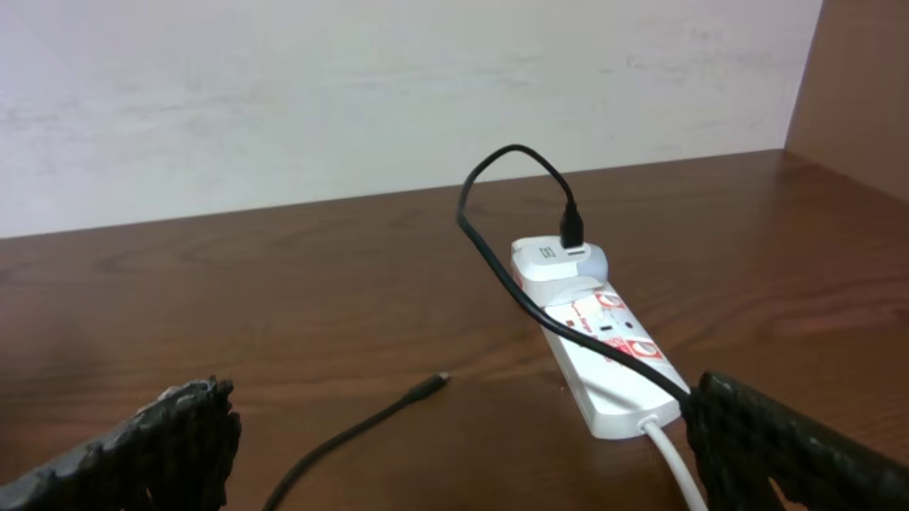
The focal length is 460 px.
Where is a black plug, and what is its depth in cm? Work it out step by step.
Location: (573, 224)
Edge pixels: (571, 202), (571, 247)
Size in the image = 247 − 202 = 45 px
Real size ≈ 3.4 cm
Depth = focal length × real size / size in the image = 460 × 3.4 / 45 = 34.8 cm
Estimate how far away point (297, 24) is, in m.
0.494
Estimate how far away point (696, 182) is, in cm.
55.3
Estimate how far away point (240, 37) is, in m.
0.493
